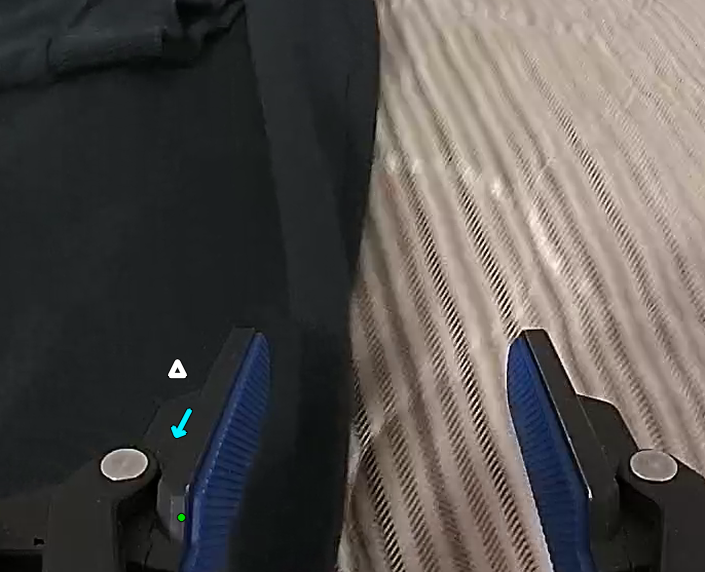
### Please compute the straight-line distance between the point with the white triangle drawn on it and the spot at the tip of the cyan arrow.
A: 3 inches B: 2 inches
A

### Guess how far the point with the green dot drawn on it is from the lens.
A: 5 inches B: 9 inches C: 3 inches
C

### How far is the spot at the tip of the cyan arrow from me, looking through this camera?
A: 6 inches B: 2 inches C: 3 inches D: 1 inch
C

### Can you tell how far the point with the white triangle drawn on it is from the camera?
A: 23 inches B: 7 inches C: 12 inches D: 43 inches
B

